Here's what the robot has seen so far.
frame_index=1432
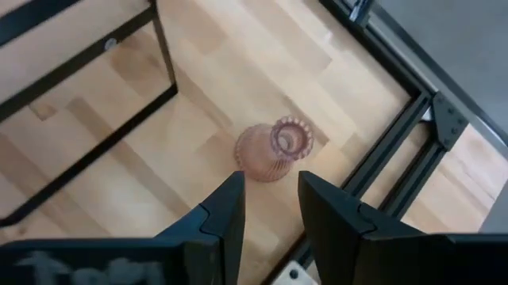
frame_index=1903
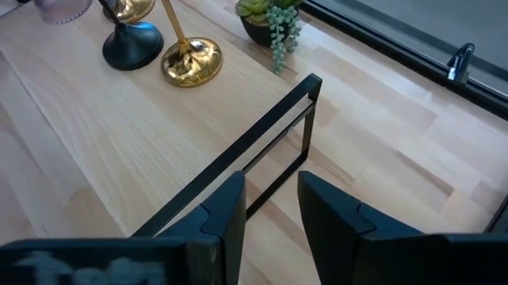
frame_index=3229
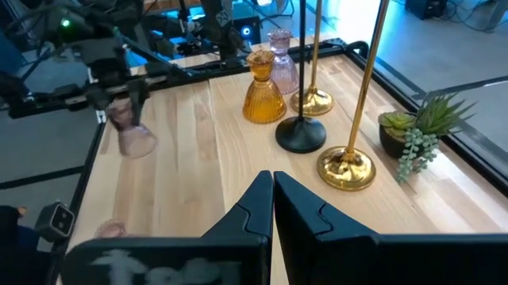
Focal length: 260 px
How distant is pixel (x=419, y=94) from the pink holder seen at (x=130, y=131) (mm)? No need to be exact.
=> 2190
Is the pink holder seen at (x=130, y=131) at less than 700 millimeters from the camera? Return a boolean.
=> True
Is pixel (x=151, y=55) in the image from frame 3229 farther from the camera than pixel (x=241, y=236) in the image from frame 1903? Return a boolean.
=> True
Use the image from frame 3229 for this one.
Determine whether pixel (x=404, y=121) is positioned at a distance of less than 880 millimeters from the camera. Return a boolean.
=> True
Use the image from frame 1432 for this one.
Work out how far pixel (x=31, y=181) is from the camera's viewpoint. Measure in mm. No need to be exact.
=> 249
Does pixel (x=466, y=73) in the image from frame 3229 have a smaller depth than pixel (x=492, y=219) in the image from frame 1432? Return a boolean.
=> False
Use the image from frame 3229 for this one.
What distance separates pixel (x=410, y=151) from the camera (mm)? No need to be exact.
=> 440
